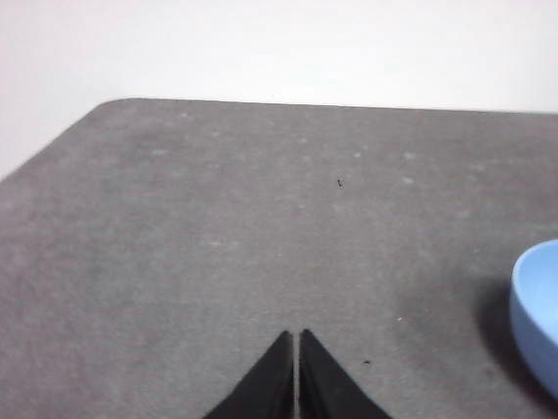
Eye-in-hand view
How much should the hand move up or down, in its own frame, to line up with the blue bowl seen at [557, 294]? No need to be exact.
Down by 7 centimetres

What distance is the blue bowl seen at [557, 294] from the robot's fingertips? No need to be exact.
Around 25 centimetres

